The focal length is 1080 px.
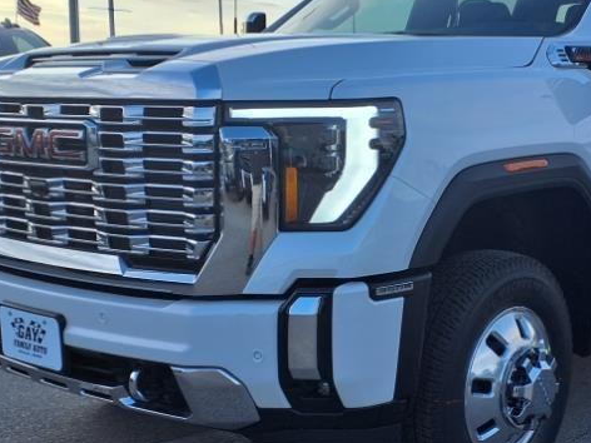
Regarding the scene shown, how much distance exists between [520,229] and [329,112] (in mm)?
1191

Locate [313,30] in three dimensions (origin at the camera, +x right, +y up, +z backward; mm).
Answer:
(84, 842, -4823)

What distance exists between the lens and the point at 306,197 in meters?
2.98

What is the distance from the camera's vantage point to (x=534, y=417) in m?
3.55

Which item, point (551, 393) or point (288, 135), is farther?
point (551, 393)

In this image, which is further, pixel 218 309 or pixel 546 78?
pixel 546 78

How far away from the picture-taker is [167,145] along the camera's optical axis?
3052 millimetres

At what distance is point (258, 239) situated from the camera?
9.72 feet

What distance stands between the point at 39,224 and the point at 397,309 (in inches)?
47.2

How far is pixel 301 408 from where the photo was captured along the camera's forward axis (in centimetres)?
303

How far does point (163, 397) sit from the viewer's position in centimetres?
317

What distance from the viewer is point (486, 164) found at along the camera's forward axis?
130 inches

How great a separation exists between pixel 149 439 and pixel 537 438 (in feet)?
5.30

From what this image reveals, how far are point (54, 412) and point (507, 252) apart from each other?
7.31ft

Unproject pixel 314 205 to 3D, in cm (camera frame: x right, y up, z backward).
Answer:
(5, 4, -297)

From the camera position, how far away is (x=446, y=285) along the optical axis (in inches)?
129

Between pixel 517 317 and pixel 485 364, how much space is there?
0.74 feet

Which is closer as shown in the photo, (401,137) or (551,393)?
(401,137)

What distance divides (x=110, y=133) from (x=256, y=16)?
2.57m

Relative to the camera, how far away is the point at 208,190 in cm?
300

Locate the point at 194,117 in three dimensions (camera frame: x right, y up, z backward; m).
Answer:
(-0.27, 0.28, -3.00)
